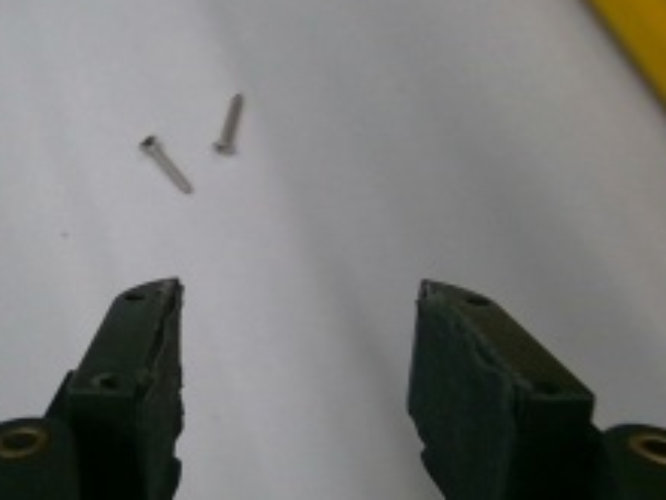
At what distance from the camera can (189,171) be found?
0.221m

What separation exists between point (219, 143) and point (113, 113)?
0.042 meters

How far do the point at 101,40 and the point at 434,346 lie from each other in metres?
0.202

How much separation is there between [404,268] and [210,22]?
0.393ft

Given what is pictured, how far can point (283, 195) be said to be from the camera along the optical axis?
8.60 inches

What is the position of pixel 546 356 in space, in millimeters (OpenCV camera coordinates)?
(25, 13, 82)

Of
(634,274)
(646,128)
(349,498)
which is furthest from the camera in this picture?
(646,128)

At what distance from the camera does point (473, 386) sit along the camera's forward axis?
0.083 meters

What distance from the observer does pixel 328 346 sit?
19.8 cm

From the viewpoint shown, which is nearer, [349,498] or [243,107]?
[349,498]

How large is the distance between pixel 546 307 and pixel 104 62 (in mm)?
175

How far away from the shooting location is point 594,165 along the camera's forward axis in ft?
0.735

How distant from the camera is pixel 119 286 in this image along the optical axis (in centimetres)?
20.4

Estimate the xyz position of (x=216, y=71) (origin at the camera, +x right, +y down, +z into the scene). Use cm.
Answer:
(-4.3, -6.5, 23.8)

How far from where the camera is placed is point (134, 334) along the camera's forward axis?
79mm

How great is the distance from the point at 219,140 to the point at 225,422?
96 mm

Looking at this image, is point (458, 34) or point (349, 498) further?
point (458, 34)

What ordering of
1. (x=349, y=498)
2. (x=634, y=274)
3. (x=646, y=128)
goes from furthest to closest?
(x=646, y=128)
(x=634, y=274)
(x=349, y=498)

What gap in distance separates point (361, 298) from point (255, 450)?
0.182ft

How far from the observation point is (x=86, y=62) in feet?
0.785

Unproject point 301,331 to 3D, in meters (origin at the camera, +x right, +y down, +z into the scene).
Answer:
(-0.010, 0.025, 0.200)

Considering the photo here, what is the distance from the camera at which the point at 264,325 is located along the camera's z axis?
0.200 metres

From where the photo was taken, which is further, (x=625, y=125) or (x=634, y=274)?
(x=625, y=125)
